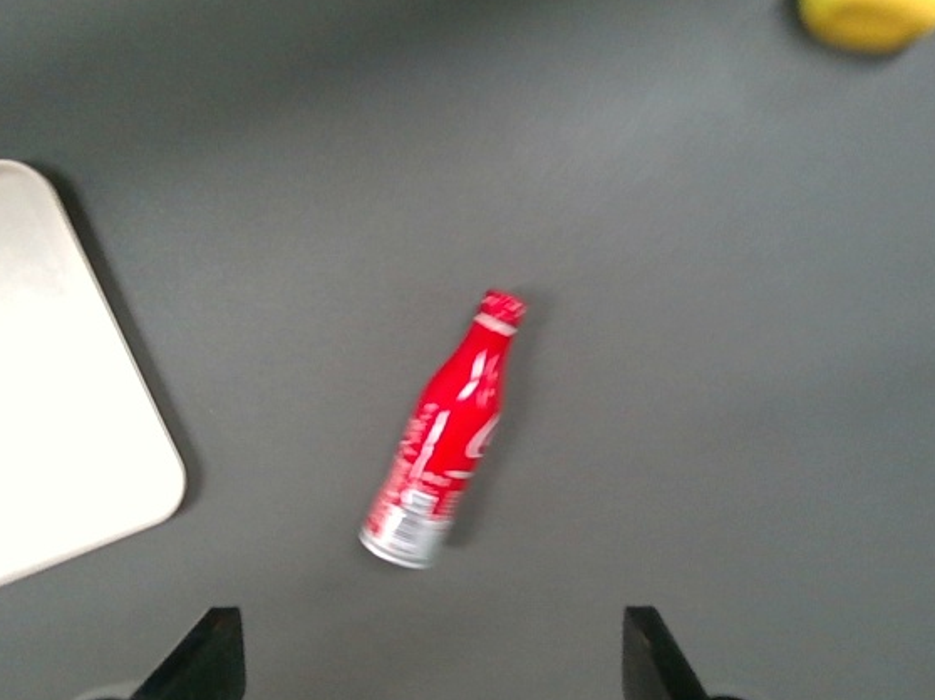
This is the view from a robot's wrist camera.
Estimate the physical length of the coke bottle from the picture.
188 mm
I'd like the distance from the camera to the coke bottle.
396 mm
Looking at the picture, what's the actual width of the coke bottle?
50 mm
